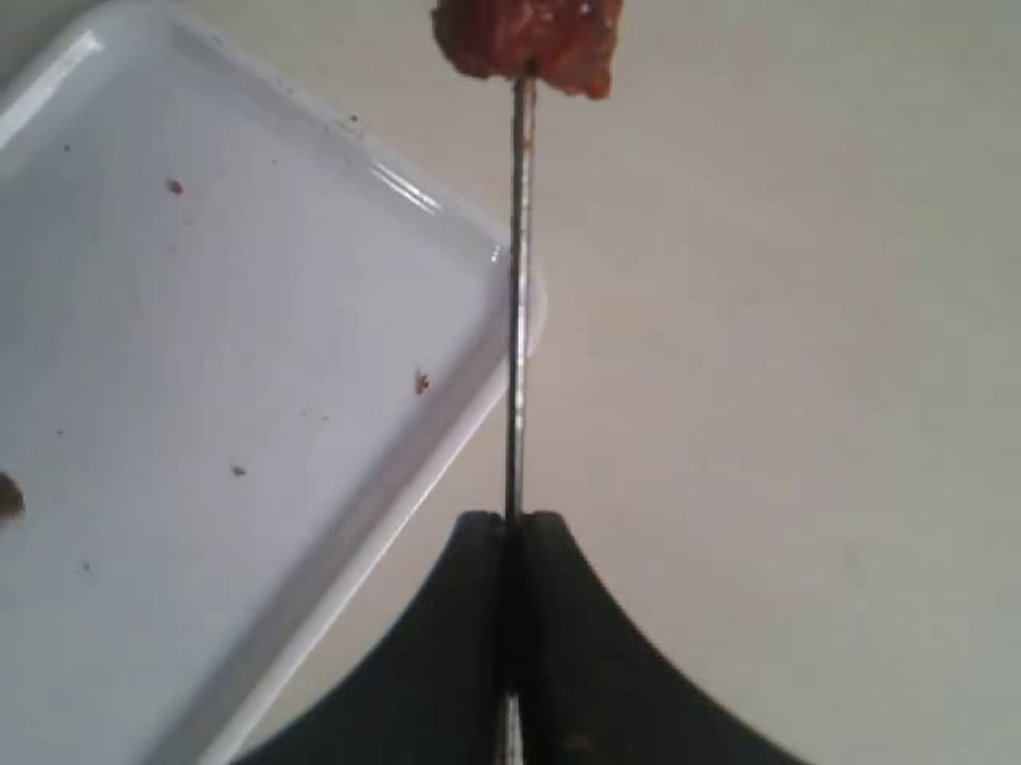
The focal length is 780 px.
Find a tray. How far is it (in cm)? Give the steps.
Location: (235, 282)
Edges: (253, 59), (253, 725)
Size in pixels = 725 - 59 = 666 px
Physical size ≈ 20.8 cm
Distance from the camera = focal length × physical size / size in pixels = 780 × 20.8 / 666 = 24.4 cm
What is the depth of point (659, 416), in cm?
23.7
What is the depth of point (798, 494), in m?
0.230
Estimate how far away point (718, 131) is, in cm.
25.9
